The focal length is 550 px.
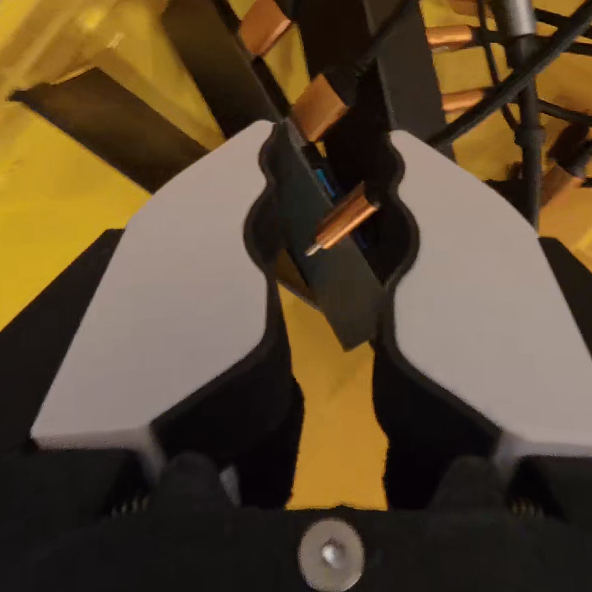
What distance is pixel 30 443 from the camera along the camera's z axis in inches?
2.71

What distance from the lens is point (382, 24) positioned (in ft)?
0.471

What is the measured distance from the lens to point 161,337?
7.8cm

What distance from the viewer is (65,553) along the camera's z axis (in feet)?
0.186

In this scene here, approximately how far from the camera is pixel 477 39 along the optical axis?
166mm

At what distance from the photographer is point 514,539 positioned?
0.182 feet

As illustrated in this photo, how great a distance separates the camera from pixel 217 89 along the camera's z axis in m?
0.183

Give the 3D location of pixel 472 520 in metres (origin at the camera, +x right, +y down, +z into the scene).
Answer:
(0.017, 0.020, 0.057)

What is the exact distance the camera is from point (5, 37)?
0.109 metres

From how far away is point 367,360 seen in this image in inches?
11.50
